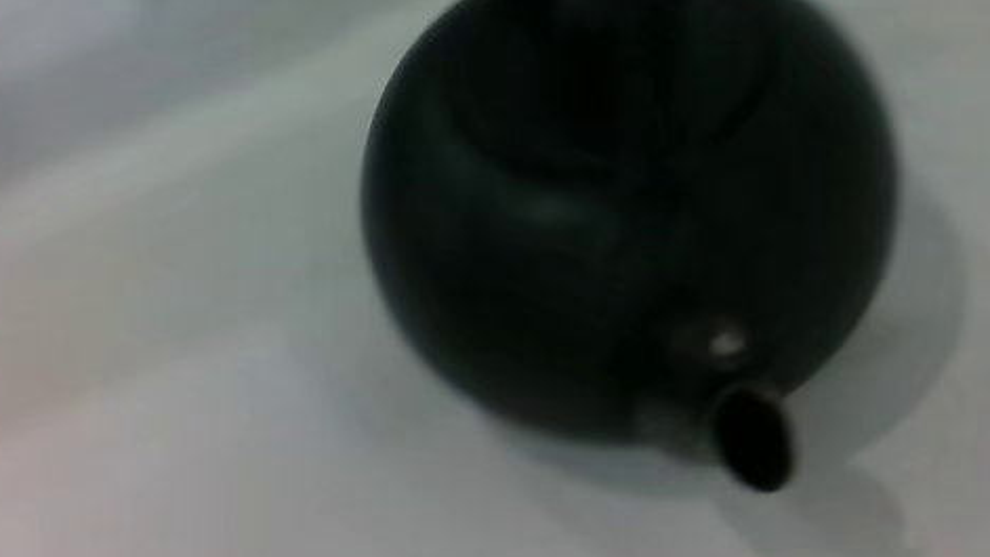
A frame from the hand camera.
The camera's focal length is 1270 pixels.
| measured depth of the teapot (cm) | 25.2 |
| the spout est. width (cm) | 1.5 |
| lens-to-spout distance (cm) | 23.2 |
